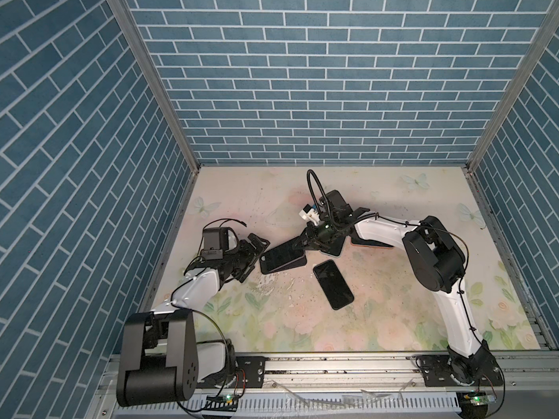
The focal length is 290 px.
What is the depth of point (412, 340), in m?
0.810
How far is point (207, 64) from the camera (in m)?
0.933
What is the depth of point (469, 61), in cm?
92.8
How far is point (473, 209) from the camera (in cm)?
110.4
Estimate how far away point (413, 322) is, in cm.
83.8
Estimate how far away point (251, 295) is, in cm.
88.4
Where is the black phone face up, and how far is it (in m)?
(337, 292), 0.887 m
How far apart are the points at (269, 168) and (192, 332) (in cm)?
84.5
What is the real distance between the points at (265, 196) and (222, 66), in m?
0.475
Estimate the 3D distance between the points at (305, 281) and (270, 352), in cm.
21.6
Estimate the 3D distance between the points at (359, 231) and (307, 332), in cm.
33.4
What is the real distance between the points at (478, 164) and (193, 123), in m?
1.176
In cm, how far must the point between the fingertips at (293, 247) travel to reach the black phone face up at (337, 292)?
19.3
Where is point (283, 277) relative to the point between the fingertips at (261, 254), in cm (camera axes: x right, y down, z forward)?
6.6, 7.6, 1.5
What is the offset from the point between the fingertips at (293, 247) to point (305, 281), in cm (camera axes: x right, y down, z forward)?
3.8, 10.8, 0.1
